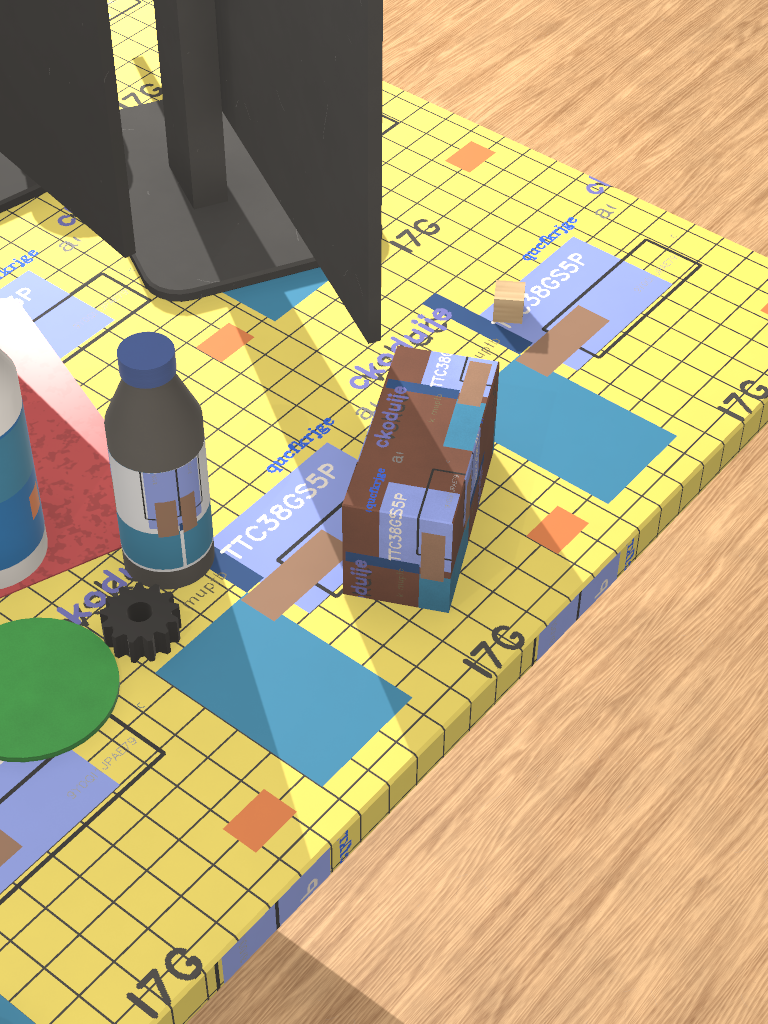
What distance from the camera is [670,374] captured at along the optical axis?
1.196 m

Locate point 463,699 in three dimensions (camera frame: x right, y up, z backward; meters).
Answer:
(0.043, -0.102, -1.013)

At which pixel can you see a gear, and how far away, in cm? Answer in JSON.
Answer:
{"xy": [141, 622], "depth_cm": 102.6}

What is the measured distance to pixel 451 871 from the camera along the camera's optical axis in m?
1.747

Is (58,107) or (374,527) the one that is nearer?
(374,527)

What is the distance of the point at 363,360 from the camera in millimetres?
1203

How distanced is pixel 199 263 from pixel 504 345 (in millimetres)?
214

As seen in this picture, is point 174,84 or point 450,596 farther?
point 174,84

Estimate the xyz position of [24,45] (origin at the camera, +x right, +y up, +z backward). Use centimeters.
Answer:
(-21.0, 27.3, -109.5)

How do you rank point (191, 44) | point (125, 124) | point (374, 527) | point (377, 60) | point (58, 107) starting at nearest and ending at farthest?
point (377, 60)
point (374, 527)
point (58, 107)
point (191, 44)
point (125, 124)

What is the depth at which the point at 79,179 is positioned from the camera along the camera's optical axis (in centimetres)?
112.4

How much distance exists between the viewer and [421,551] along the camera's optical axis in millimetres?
1023

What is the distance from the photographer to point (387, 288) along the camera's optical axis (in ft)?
4.112

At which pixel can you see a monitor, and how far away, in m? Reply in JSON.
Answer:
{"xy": [292, 132], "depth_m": 1.116}

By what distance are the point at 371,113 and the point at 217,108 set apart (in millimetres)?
294

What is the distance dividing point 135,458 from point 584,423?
31.0cm

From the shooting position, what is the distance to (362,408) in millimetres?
1172

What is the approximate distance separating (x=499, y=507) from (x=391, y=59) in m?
1.707

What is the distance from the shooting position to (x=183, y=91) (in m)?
1.228
